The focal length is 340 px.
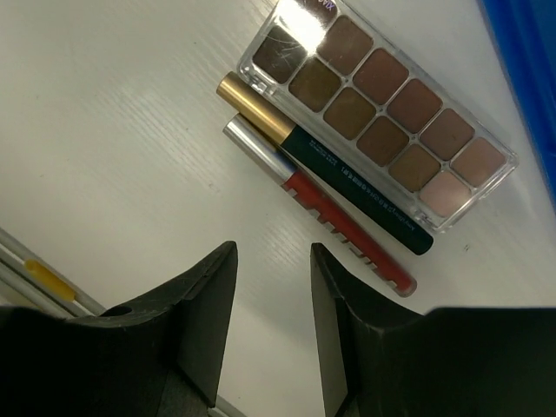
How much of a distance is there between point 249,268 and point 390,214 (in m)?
0.086

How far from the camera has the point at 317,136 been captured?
0.165 m

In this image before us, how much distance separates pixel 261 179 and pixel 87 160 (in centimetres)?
9.8

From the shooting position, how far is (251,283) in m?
0.205

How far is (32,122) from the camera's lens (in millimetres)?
183

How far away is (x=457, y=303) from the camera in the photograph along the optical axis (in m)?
0.195

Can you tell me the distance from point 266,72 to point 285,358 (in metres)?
0.176

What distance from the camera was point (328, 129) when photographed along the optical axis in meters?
0.164

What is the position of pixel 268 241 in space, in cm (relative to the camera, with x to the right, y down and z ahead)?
(-1.0, 2.0, 19.3)

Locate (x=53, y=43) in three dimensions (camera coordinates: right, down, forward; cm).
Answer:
(-11.5, -8.0, 16.7)

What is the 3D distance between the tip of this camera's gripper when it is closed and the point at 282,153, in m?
0.050

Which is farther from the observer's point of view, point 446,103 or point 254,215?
point 254,215

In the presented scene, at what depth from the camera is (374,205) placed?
0.557 ft

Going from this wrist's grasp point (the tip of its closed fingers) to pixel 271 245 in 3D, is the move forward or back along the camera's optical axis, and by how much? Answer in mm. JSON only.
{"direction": "forward", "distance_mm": 45}

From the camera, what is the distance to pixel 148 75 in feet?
0.548

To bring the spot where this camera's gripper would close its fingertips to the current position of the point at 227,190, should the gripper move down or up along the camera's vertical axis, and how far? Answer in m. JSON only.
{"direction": "up", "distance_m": 0.027}

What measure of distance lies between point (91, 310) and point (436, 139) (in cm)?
23.6

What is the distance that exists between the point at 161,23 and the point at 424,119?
0.429 feet

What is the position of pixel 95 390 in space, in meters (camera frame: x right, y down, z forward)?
(-0.027, 0.026, 0.048)

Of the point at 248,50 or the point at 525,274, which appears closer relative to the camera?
the point at 248,50

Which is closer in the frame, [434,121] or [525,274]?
[434,121]

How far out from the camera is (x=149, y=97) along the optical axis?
0.561 feet

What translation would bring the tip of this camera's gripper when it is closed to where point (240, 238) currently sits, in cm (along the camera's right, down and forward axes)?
(-2.0, -0.1, 4.6)

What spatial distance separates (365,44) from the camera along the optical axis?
149 millimetres

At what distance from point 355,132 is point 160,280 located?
0.147 m
